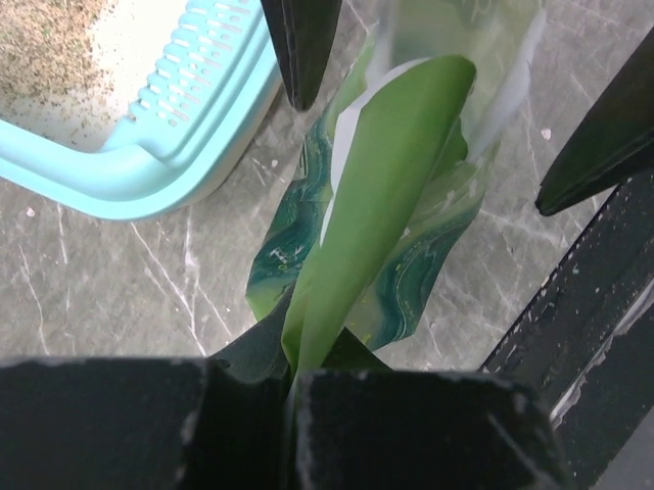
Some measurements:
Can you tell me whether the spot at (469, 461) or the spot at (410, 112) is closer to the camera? the spot at (469, 461)
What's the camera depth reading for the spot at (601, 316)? 32.6cm
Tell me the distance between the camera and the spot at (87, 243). 39.3cm
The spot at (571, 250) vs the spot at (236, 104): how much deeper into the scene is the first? 4.7cm
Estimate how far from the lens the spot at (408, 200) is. 6.7cm
